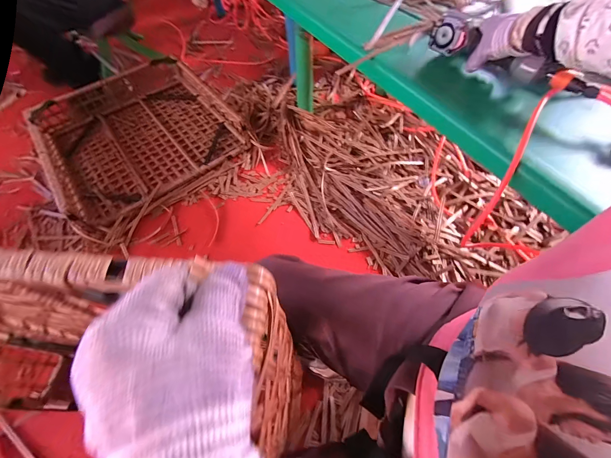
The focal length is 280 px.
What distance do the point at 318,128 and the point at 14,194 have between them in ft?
3.834

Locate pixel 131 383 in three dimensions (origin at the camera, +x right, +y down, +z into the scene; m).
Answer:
(-0.060, 0.053, 0.095)

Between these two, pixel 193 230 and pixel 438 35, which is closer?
pixel 438 35

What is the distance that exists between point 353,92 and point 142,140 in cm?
96.3

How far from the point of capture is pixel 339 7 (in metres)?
0.721

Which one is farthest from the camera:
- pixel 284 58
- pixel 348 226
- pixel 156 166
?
pixel 284 58

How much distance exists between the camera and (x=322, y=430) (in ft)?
2.110

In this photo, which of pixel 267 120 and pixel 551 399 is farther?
pixel 267 120

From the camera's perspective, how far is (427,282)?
40.1cm

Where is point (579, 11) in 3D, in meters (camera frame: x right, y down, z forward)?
(0.325, -0.259, 0.331)

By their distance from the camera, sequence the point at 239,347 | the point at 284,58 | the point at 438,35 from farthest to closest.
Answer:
the point at 284,58, the point at 438,35, the point at 239,347

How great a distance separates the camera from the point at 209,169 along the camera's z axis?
106.4cm

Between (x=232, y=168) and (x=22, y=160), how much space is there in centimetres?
84.3

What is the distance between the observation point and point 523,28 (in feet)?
1.284

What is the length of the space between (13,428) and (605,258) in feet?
3.690

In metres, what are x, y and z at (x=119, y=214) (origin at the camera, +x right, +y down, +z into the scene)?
(-0.645, -0.049, 0.964)

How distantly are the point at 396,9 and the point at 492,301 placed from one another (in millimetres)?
727

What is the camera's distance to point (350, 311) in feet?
1.164

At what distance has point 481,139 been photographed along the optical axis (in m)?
0.444

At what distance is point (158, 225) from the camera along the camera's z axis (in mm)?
949

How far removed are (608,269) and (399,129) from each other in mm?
1057

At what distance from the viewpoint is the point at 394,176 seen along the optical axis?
100.5cm
